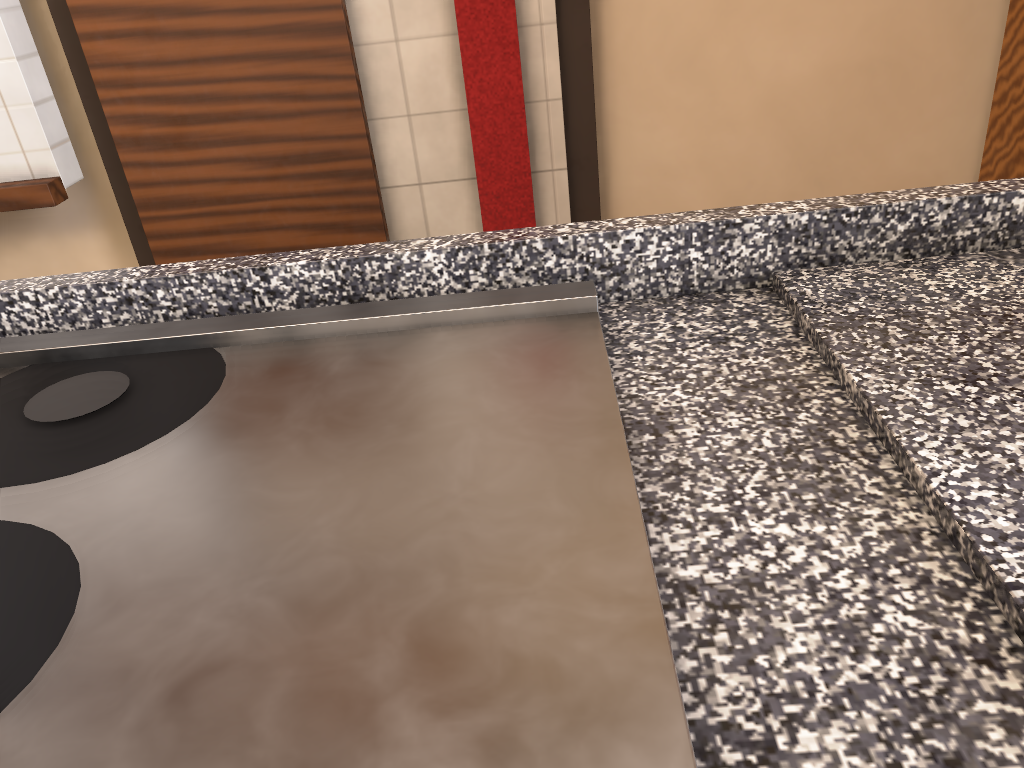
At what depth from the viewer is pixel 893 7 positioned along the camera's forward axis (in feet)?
5.728

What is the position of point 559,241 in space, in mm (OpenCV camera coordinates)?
(49, -147, 845)

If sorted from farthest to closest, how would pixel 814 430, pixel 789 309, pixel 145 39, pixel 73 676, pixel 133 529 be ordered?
pixel 145 39 → pixel 789 309 → pixel 814 430 → pixel 133 529 → pixel 73 676

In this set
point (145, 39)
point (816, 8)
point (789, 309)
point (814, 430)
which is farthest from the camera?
point (816, 8)

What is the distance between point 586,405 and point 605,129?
1374 mm

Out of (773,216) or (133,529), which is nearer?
(133,529)

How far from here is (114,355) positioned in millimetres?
821

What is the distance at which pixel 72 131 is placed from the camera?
1878 mm

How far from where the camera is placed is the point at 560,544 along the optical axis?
50.7 centimetres

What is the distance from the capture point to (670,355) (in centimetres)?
76.2

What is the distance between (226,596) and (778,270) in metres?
0.633

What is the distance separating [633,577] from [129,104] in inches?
65.26

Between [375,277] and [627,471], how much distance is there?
1.354 feet

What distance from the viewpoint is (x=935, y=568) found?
494 mm

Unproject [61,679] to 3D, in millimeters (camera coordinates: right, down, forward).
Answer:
(-250, 164, 453)

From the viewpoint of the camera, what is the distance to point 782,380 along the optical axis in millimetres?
702

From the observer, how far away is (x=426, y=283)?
0.868 meters

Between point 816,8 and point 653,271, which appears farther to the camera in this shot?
point 816,8

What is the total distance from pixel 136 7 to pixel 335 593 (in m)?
1.555

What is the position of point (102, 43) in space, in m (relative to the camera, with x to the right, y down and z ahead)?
(-0.825, -0.686, 1.645)

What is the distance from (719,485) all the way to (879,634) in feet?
0.515

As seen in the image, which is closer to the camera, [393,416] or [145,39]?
[393,416]

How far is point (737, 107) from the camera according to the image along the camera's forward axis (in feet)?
6.064
